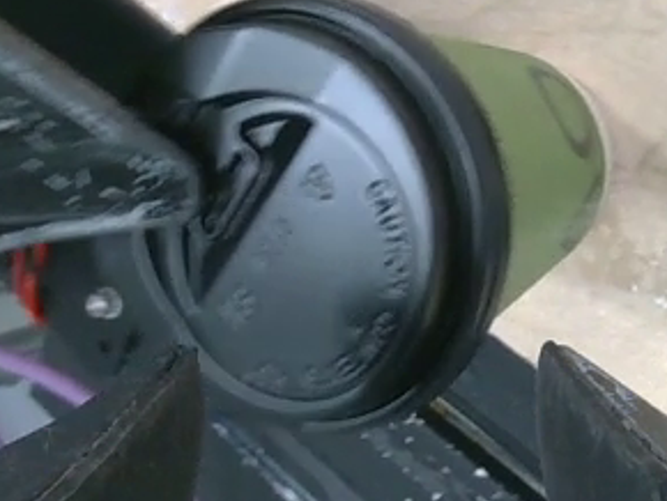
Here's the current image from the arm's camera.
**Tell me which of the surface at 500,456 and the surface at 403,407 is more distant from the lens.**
I think the surface at 500,456.

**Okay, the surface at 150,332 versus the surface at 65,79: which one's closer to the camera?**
The surface at 65,79, I think.

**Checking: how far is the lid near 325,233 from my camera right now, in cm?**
About 16.4 centimeters from the camera.

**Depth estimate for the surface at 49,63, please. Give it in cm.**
Maybe 15.9 centimeters.

